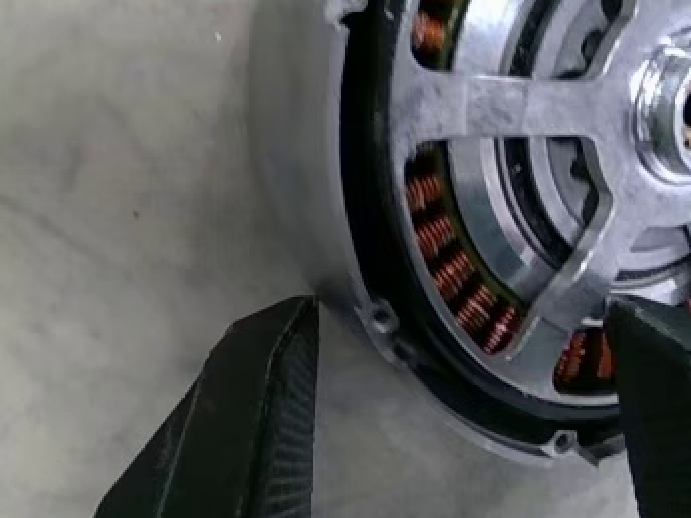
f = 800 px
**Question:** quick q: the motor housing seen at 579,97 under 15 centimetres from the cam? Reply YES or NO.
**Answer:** YES

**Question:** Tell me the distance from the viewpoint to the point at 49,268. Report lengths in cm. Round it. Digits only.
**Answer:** 9

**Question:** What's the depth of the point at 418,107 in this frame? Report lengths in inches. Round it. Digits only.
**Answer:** 3

